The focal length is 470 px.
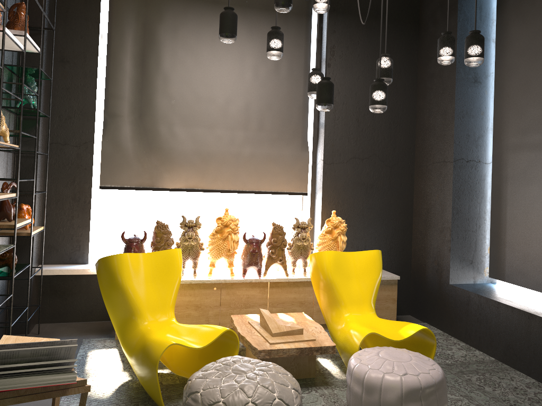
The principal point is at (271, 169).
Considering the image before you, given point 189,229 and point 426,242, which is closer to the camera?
point 189,229

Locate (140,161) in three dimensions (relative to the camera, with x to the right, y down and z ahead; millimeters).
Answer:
(-1318, -77, 4729)

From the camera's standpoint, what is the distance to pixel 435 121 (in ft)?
16.3

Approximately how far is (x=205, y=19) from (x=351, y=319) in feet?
10.8

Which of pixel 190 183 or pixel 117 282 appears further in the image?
pixel 190 183

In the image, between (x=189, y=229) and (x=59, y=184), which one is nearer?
(x=189, y=229)

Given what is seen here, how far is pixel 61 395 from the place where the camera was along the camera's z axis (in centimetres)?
192

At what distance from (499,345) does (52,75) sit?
455 centimetres

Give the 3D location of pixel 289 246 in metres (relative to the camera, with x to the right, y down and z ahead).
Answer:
(0.18, 0.75, 4.54)

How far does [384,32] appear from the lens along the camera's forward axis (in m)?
5.22

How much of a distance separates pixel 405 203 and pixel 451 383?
218 centimetres

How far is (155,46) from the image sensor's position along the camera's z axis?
4.76 meters

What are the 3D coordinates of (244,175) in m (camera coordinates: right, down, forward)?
(-0.29, 0.07, 5.00)

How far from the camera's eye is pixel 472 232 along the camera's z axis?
15.4ft

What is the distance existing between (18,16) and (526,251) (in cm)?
462

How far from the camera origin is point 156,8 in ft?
15.6

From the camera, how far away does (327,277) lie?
3805 mm

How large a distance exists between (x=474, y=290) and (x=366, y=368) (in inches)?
81.2

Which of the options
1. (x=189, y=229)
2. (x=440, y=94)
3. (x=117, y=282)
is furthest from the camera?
(x=440, y=94)

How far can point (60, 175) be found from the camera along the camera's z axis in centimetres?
452

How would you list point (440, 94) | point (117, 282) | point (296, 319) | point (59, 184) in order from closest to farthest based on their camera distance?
1. point (117, 282)
2. point (296, 319)
3. point (59, 184)
4. point (440, 94)

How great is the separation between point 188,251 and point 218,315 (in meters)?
0.66

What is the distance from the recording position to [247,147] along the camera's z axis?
501 cm
